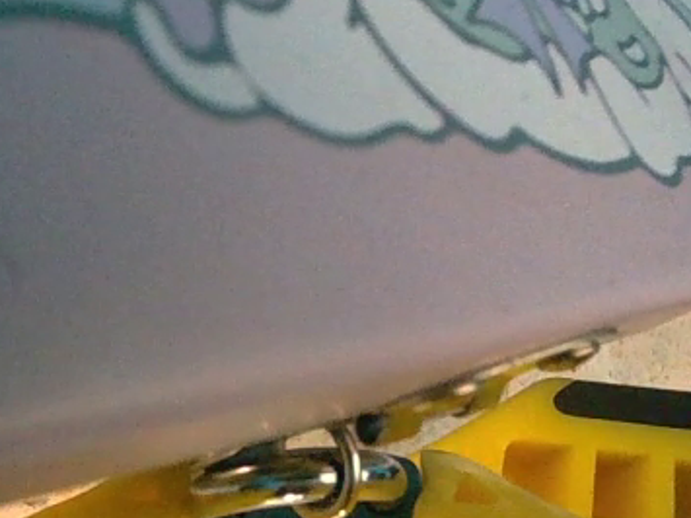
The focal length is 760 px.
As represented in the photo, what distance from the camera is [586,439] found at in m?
0.12

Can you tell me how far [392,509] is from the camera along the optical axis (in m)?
0.08

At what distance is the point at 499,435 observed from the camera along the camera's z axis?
0.394 ft

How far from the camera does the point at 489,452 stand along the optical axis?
0.391ft

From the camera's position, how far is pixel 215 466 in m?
0.08

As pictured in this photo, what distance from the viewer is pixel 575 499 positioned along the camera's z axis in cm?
11.5

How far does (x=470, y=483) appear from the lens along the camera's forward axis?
3.30 inches

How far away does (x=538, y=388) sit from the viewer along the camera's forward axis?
0.404 ft
